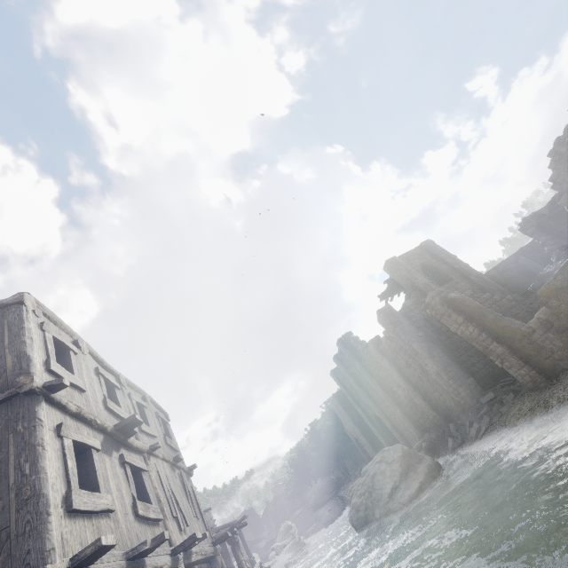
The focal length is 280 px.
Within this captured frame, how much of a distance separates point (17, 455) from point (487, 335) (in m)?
19.8

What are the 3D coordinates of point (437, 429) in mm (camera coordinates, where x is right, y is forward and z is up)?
(12885, 23766, -12143)

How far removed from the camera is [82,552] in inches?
147

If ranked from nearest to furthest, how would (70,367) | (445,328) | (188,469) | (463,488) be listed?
(70,367), (188,469), (463,488), (445,328)

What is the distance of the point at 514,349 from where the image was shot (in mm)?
15586

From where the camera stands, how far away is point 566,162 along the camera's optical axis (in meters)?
18.0

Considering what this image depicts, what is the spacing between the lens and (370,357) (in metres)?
29.2

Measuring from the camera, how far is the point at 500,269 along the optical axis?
26.5 metres

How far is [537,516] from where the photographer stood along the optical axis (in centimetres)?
803

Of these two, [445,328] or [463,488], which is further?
[445,328]

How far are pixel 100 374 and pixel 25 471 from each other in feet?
15.2

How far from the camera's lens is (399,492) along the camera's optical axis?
16.8 metres

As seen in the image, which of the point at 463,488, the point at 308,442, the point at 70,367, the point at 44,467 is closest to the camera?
the point at 44,467

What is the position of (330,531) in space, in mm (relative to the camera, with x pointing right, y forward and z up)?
(5440, 33156, -28856)

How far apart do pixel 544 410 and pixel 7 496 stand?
729 inches

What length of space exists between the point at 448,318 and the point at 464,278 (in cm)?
1031

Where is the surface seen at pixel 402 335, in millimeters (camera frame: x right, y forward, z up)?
(9243, 22156, -3981)

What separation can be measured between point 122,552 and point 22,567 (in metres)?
1.97

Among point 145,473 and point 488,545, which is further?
point 488,545

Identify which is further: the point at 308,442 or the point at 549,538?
the point at 308,442

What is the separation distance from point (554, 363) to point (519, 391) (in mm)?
3749

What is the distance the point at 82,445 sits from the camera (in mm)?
5449

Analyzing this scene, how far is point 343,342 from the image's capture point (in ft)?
109
